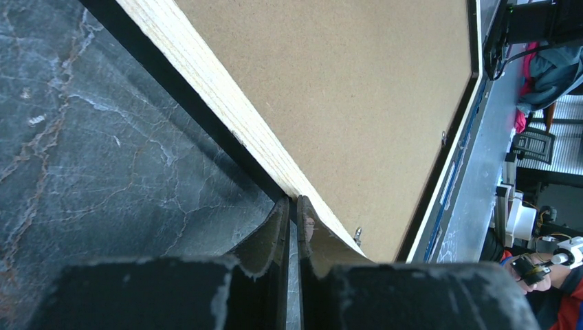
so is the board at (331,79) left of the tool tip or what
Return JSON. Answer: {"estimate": false}
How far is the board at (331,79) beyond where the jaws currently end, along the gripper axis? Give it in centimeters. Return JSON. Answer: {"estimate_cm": 6.3}
